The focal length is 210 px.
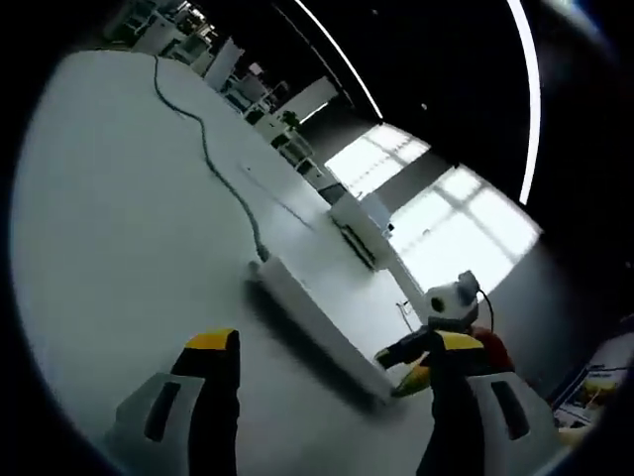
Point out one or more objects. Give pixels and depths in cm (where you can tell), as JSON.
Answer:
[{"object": "power strip", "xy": [317, 322], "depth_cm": 17.9}, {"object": "table", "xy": [109, 227]}]

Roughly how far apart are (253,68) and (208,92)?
18.467ft

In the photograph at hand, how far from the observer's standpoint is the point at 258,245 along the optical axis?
0.21m

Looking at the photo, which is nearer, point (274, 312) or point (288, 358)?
point (288, 358)

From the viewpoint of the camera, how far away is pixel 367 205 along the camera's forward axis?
1.23 metres

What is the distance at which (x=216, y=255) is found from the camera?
0.17 m

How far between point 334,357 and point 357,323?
0.20 metres

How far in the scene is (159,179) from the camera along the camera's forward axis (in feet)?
0.49

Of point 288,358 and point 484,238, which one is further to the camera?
point 484,238

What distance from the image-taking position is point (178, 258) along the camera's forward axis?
0.422 ft

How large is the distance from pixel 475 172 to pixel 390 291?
98.61 inches

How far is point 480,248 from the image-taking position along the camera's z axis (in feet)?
6.75

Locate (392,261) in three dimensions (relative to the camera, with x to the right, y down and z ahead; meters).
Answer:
(0.310, 0.120, 1.015)

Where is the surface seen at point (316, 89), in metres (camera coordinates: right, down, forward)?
(-0.383, -3.855, 4.451)

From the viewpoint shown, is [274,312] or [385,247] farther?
[385,247]

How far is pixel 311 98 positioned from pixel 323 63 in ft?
3.44

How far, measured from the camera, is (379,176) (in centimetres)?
347.2

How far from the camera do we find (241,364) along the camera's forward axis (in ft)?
0.38
